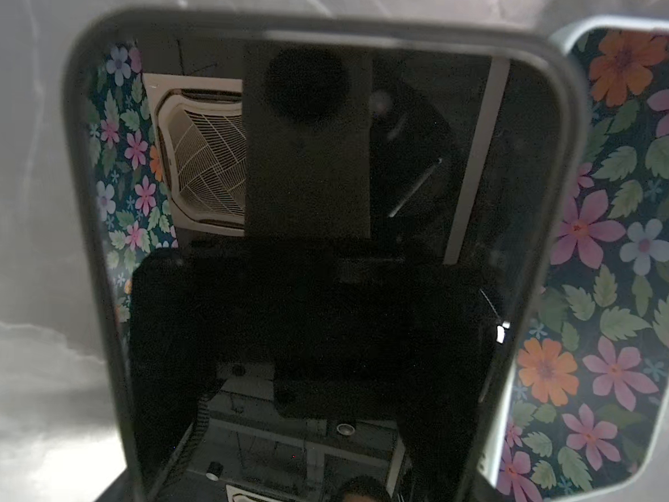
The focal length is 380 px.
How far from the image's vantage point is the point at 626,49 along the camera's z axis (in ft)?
0.384

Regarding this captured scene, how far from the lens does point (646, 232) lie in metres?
0.136

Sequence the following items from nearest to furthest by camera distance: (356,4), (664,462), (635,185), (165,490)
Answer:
(165,490) → (356,4) → (635,185) → (664,462)

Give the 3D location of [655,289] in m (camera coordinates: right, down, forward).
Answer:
(0.110, 0.013, 0.141)

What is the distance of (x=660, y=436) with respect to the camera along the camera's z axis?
0.178m

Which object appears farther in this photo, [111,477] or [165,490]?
[111,477]

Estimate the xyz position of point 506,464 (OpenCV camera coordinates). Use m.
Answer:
(0.064, 0.075, 0.145)

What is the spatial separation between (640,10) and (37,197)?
0.571 ft

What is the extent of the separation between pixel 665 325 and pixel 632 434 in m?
0.044

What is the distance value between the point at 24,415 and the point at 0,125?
0.068m

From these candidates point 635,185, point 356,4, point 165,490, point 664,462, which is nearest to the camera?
point 165,490

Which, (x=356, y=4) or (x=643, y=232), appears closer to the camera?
(x=356, y=4)

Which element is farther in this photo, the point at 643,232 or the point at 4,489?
the point at 643,232

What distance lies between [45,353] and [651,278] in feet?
0.622

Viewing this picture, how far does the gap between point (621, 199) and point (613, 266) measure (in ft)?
0.071

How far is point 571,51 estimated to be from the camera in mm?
112

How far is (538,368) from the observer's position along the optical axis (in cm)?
14.1

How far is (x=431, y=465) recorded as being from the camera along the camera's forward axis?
7.6 centimetres

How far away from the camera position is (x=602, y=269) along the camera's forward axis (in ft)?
0.452

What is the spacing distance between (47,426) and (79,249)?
0.047 meters

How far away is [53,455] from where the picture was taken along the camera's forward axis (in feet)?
0.312

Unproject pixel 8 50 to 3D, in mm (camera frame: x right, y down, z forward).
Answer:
(-70, -40, 77)

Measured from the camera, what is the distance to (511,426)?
0.143 metres
